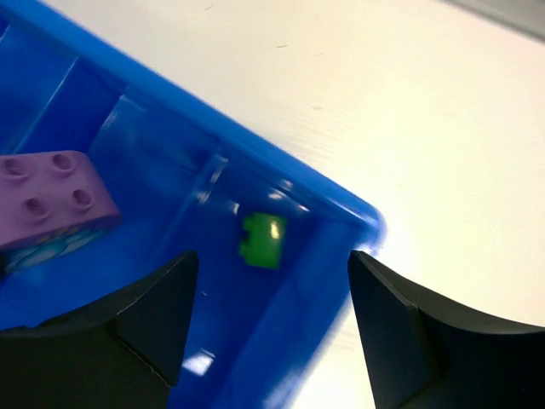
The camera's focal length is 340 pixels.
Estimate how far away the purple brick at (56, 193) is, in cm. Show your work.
Real span ~ 3.2 cm
Opposite edges: (53, 151), (60, 235)
Apparent span = sqrt((60 - 53)**2 + (235 - 151)**2) = 84 px
Distance from the camera = focal length * real span / apparent span = 340 * 3.2 / 84 = 13.0 cm
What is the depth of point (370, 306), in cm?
11.6
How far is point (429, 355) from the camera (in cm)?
7.3
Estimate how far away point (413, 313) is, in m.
0.08
